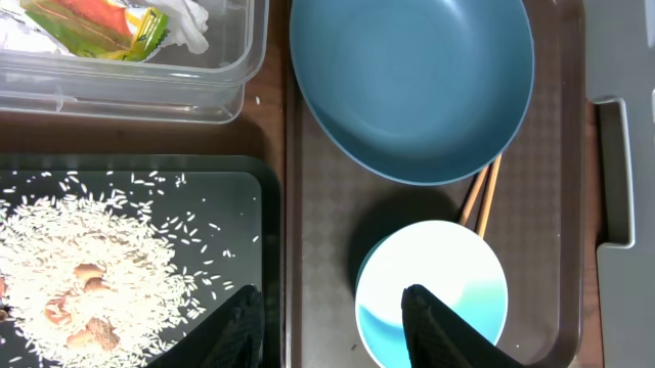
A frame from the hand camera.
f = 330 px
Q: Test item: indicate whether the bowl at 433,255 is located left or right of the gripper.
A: right
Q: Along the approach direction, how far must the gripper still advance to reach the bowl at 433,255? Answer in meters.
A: 0.159 m
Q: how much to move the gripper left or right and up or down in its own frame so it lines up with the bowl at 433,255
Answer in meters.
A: right by 0.089 m, down by 0.107 m
